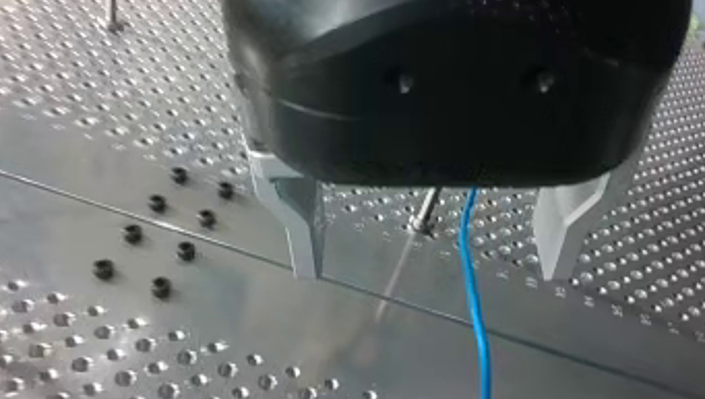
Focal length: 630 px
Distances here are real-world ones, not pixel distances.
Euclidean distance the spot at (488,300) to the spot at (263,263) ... 5.5 inches.
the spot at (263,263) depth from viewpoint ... 14.4 inches.
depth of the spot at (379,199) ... 17.2 inches.
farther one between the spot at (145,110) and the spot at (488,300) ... The spot at (145,110).
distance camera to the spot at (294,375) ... 12.4 inches.
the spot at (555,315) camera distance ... 15.4 inches.
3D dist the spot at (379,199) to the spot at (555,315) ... 5.5 inches.
